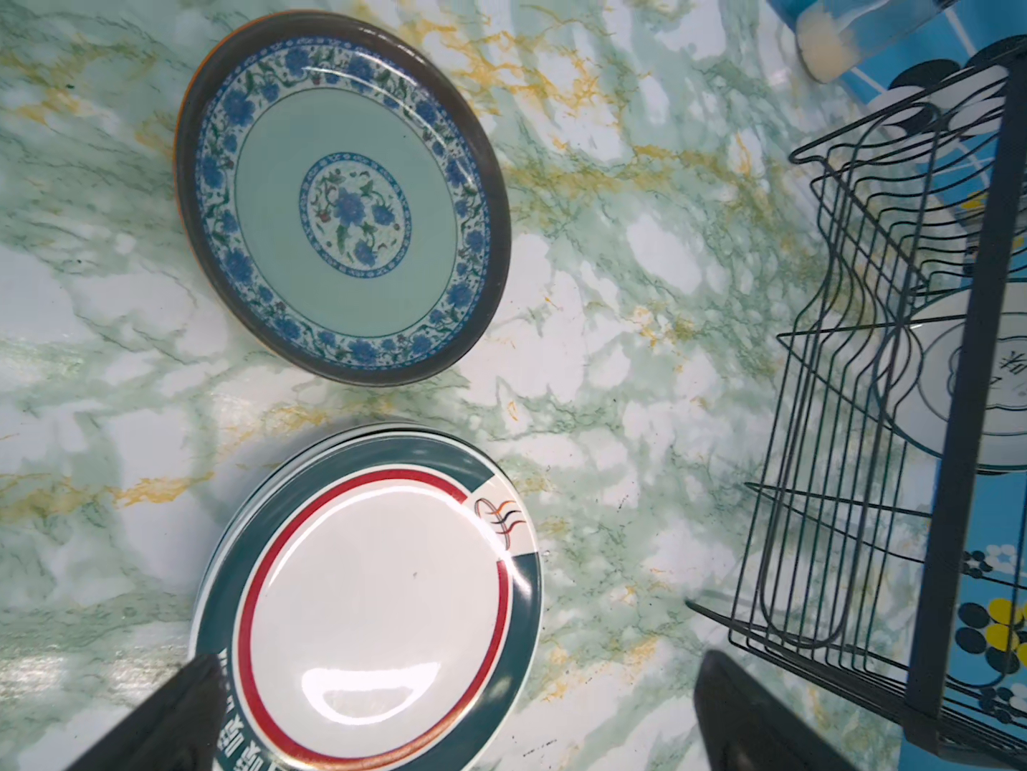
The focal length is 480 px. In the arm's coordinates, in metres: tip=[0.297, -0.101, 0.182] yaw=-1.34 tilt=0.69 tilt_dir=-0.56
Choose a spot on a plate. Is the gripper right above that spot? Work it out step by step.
Plate: pixel (339, 183)
Spot straight below the gripper: (288, 518)
Gap right in the picture ≈ 0.020 m
Gap up in the picture ≈ 0.144 m
Picture right, in the arm's axes = (cos(yaw), sin(yaw)) = (cos(-1.34), sin(-1.34)) = (0.229, -0.973)
Picture up, in the arm's axes = (-sin(yaw), cos(yaw)) = (0.973, 0.229)
Move = gap right × picture right + gap up × picture up = 0.020 × (0.229, -0.973) + 0.144 × (0.973, 0.229) = (0.145, 0.014) m
Goal = tip + move = (0.297, -0.101) + (0.145, 0.014) = (0.442, -0.087) m
Length of the move = √(0.145² + 0.014²) = 0.146 m
Lined up (within 0.02 m)? 0.146 ≥ 0.02, so no
